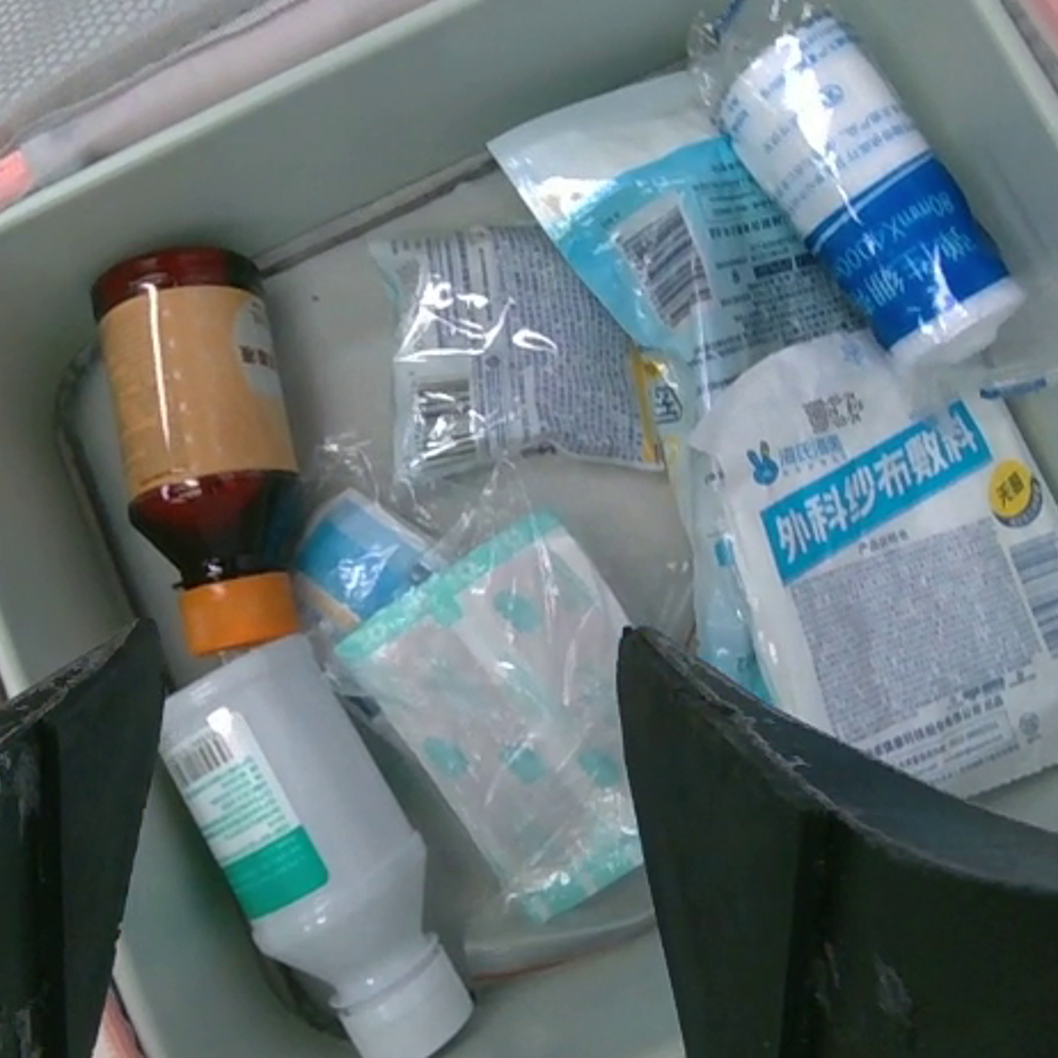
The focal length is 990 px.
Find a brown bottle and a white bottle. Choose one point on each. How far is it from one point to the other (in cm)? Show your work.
Brown bottle: at (182, 308), depth ≈ 24.4 cm
White bottle: at (317, 846), depth ≈ 22.5 cm
Gap in the image plane ≈ 13.1 cm
Depth gap = 24.4 − 22.5 = 1.9 cm
Total distance = √(gap in the image plane² + depth gap²) = √(13.1² + 1.9²) = 13.2 cm
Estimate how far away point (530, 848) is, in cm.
24.8
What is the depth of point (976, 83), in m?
0.210
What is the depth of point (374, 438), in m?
0.280
